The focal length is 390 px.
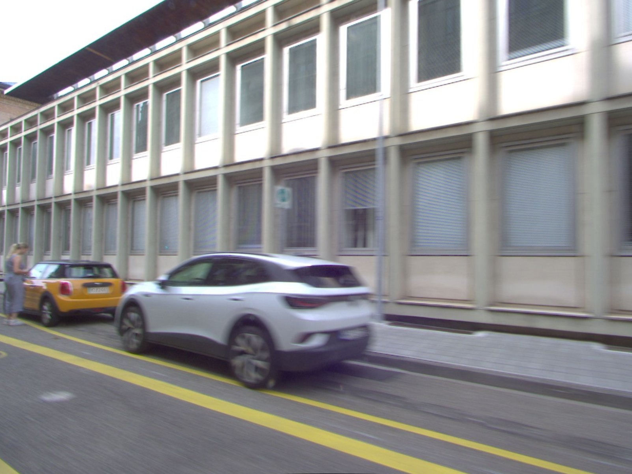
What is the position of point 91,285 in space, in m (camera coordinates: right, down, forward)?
(-5.14, 1.07, 9.06)

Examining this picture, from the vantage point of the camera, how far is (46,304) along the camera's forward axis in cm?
871

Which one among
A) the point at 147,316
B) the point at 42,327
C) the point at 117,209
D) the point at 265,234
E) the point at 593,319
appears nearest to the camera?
the point at 147,316

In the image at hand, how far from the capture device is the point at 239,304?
15.9 ft

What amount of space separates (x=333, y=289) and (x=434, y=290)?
463 cm

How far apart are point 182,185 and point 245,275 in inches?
366

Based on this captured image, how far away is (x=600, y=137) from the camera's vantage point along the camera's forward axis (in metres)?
6.67

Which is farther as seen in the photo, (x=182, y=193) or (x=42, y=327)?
(x=182, y=193)

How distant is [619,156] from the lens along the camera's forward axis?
678 centimetres

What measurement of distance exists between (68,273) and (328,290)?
725 cm

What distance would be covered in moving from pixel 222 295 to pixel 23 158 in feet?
72.9

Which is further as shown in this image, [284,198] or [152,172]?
[152,172]

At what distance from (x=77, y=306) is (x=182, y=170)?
19.9 ft

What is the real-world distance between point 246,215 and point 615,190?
9.68 m

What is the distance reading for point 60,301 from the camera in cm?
857

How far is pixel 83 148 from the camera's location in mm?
18217

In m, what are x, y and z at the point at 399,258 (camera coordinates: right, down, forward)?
(1.93, 0.48, 8.87)

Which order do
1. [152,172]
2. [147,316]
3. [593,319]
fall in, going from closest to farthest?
1. [147,316]
2. [593,319]
3. [152,172]

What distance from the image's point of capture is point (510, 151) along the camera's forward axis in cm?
788

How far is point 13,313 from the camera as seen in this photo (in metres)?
8.83

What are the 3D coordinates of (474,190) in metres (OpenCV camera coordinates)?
(3.38, -0.94, 8.18)

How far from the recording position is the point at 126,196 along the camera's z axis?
15.8 meters

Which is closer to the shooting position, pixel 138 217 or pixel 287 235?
pixel 287 235
